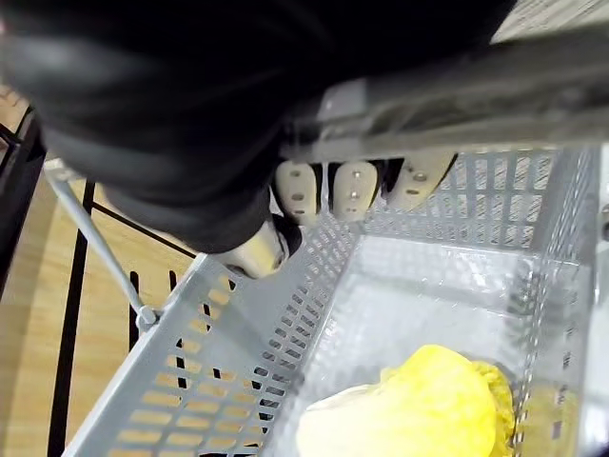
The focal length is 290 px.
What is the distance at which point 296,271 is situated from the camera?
0.951 ft

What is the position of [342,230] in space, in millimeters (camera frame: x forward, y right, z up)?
(335, 52, 10)

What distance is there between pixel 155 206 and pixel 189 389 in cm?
17.7

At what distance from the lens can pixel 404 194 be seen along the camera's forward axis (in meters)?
0.09

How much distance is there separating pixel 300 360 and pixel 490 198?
24.0 cm

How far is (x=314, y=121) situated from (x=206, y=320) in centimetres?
18.6

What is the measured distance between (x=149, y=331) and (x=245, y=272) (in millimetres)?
112

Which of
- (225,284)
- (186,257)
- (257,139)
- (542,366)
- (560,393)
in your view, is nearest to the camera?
(257,139)

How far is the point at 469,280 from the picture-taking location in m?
0.28

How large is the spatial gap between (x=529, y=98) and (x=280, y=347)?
0.28m

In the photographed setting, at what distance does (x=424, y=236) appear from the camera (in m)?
0.32

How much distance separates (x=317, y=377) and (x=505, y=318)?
186 mm

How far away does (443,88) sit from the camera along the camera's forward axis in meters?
0.05

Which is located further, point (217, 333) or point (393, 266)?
point (393, 266)

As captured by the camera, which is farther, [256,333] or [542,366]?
[256,333]

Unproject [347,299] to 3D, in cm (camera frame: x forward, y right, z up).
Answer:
(33.4, 5.9, -6.9)

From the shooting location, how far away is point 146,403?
16.6 centimetres

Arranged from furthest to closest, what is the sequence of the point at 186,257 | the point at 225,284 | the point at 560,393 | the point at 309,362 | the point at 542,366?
the point at 186,257
the point at 309,362
the point at 225,284
the point at 542,366
the point at 560,393

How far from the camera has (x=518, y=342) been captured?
0.791ft

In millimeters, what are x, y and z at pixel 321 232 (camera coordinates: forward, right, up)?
(313, 26, 8)

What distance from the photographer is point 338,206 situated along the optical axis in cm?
9.7

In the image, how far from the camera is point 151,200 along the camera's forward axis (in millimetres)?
60

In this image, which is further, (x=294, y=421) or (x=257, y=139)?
(x=294, y=421)
